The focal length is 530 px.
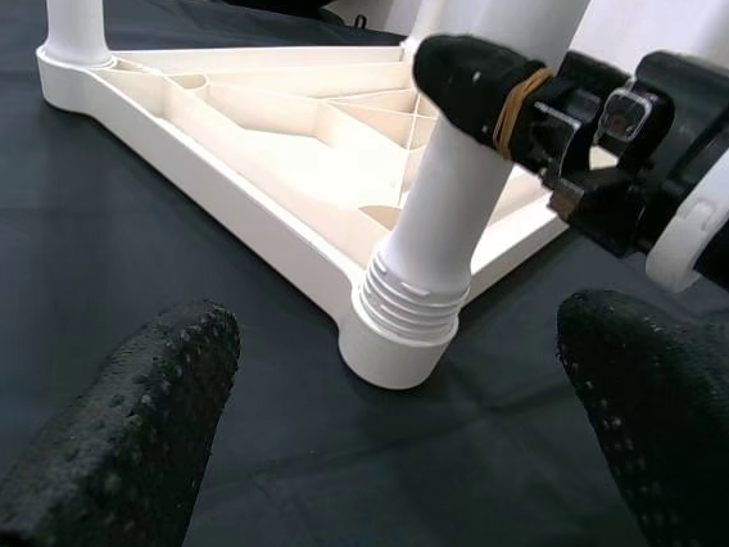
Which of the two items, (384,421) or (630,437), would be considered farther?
(384,421)

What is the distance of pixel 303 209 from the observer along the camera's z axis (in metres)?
0.288

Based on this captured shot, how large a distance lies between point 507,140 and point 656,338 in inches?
3.99

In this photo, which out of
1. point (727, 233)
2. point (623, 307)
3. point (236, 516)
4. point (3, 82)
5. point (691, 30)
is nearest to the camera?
point (623, 307)

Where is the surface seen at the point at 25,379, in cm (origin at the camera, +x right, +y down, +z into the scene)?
(-12.3, 3.8, 18.7)

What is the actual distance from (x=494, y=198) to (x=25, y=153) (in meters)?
0.272

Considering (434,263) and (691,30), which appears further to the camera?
(691,30)

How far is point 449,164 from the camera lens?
18.2cm

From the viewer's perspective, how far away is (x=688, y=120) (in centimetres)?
14.6

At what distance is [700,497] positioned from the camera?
6.5 centimetres

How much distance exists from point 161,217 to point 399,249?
0.497 feet

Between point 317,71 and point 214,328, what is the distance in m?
0.458

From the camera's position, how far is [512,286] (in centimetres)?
33.1

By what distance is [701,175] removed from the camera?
0.142 meters

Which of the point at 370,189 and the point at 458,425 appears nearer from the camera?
the point at 458,425

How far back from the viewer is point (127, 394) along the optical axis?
6.6 centimetres

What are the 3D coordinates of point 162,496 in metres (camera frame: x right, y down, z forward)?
(-0.026, 0.029, 0.068)

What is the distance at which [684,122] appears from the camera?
0.146 m

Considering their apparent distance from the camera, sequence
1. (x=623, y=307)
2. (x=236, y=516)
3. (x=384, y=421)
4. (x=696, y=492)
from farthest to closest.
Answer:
(x=384, y=421), (x=236, y=516), (x=623, y=307), (x=696, y=492)

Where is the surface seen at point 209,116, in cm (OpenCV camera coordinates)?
(-10.5, -10.7, 35.0)

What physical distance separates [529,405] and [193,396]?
20.4 cm

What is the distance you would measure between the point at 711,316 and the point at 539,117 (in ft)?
1.000

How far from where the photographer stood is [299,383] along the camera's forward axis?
22.2cm
